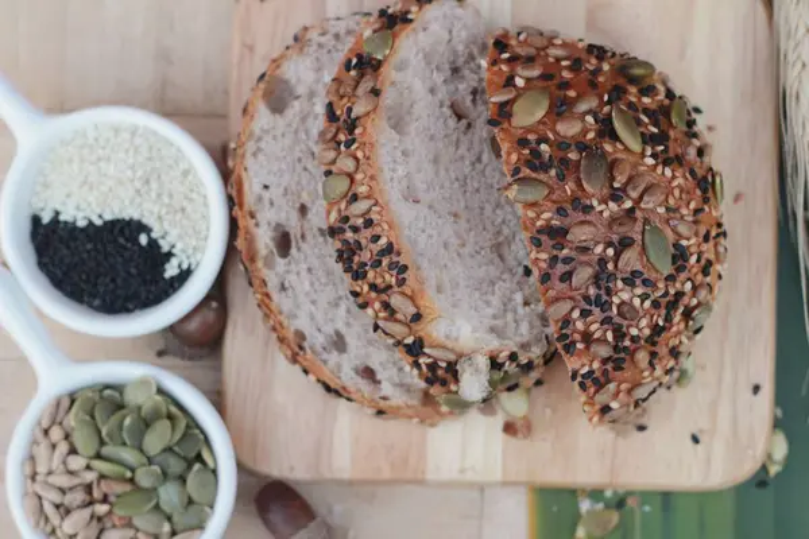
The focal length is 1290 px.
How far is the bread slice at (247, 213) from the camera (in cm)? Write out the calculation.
Opposite edges: (301, 28), (419, 420)
Actual span ~ 13.2 cm
Span in pixels = sqrt((419 - 301)**2 + (420 - 28)**2) = 409 px
Distance = focal length * actual span / span in pixels = 1290 * 13.2 / 409 = 41.6 cm
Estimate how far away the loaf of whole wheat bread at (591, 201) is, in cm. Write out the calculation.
Opposite edges: (521, 29), (643, 404)
Actual span ~ 11.6 cm
Span in pixels = sqrt((643 - 521)**2 + (404 - 29)**2) = 394 px
Distance = focal length * actual span / span in pixels = 1290 * 11.6 / 394 = 38.0 cm
